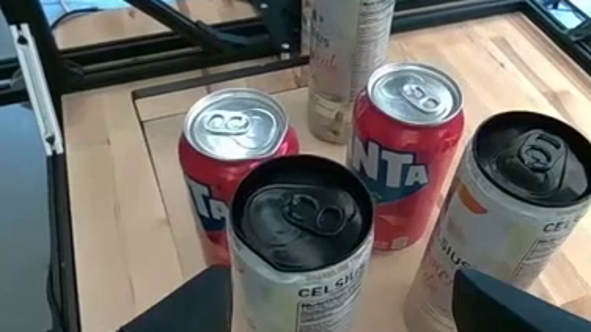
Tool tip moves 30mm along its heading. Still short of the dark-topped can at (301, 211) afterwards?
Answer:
Yes.
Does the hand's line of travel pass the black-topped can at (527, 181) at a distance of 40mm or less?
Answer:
No.
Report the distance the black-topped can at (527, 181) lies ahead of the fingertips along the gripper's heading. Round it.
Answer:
4in or so.
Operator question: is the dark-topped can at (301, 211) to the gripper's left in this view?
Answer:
Yes.
